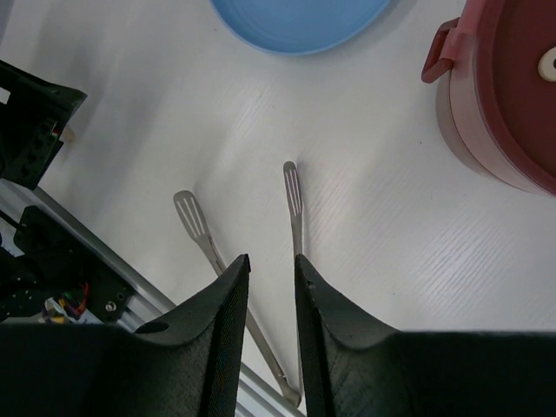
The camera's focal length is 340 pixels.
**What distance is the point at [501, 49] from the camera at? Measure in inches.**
6.1 in

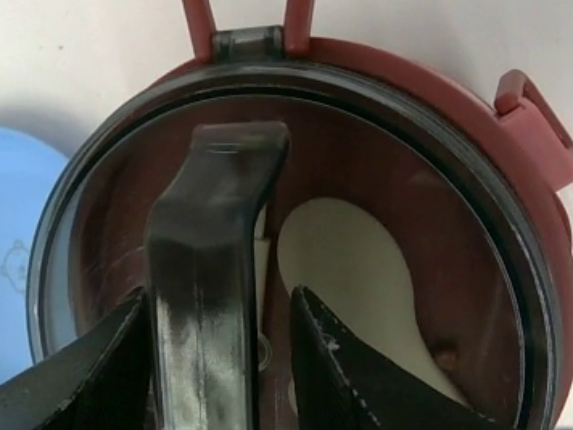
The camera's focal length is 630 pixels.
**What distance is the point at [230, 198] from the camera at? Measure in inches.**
4.9 in

